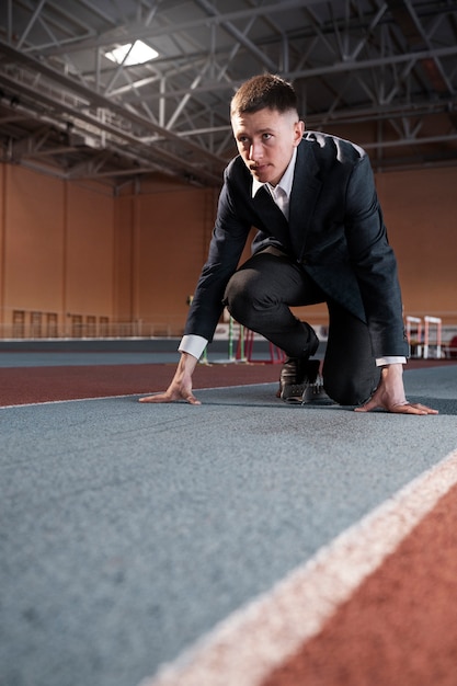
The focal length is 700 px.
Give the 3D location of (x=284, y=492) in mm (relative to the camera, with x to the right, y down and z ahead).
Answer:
(97, 260, 1225)

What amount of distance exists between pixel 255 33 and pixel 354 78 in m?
3.67

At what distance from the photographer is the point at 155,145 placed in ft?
61.2

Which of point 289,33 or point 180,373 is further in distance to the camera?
point 289,33

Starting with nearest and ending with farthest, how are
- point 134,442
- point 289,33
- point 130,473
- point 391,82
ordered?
point 130,473 < point 134,442 < point 289,33 < point 391,82

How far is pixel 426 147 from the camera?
2056 centimetres

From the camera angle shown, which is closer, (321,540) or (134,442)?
(321,540)

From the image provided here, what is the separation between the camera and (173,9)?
13086 millimetres

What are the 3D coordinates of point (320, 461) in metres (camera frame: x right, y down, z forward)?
(0.20, 0.26, 1.54)

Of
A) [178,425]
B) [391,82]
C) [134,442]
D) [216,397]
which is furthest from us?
[391,82]

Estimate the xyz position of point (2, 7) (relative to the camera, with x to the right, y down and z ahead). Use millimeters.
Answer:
(-4237, -6304, 13211)

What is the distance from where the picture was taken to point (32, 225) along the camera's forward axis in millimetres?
21641

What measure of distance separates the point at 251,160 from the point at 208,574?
180 centimetres

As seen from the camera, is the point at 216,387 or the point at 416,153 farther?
the point at 416,153

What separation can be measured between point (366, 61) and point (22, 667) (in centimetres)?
1346

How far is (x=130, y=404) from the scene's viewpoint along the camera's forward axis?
2.81 metres

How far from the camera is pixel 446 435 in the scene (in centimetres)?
204

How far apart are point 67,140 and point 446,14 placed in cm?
1071

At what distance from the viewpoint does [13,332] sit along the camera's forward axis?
20562 millimetres

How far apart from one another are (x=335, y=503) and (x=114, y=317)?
24100 mm

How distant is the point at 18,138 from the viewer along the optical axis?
21.0m

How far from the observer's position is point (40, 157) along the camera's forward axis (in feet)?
72.5

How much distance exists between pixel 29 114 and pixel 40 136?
410cm
